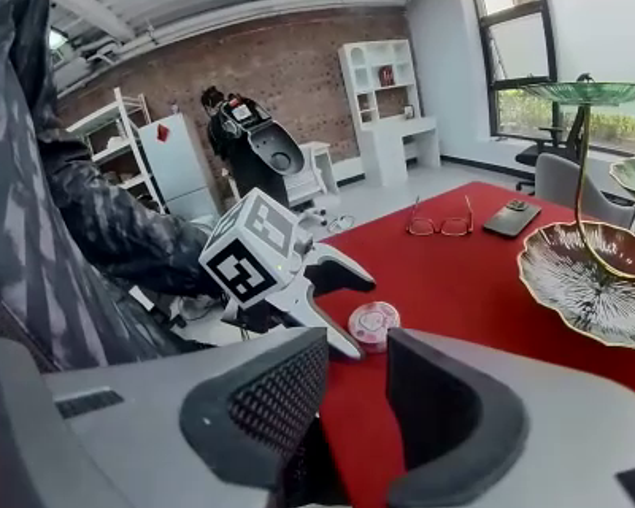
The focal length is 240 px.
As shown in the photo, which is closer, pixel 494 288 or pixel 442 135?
pixel 494 288

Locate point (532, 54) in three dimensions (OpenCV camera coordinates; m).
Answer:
(2.314, -2.118, 1.409)

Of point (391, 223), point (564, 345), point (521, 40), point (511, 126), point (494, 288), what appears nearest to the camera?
point (564, 345)

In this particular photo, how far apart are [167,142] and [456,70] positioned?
3.66 meters

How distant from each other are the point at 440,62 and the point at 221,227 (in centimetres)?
379.8

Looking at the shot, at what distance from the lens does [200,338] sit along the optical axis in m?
1.62

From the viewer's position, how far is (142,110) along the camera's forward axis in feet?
8.03

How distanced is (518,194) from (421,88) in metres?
3.62

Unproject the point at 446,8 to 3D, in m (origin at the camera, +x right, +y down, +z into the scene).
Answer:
(1.552, -3.078, 1.787)

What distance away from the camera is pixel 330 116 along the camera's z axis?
302.6cm

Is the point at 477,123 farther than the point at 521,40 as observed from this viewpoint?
Yes

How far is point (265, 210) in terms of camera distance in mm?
235

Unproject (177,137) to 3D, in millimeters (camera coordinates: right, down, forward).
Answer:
(-1558, -1186, 2262)

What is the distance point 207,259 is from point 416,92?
155.14 inches

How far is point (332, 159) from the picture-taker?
3326 millimetres

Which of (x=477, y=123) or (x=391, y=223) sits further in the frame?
(x=477, y=123)

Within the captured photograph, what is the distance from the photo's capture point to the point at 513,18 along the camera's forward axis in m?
1.31

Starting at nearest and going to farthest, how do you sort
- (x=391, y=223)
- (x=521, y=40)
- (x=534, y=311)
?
(x=534, y=311) < (x=391, y=223) < (x=521, y=40)

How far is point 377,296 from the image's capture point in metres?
0.38

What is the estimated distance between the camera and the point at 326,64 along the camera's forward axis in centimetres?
267.4

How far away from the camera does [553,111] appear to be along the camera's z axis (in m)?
1.50

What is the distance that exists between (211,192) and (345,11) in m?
3.11

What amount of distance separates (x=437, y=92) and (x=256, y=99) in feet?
8.53
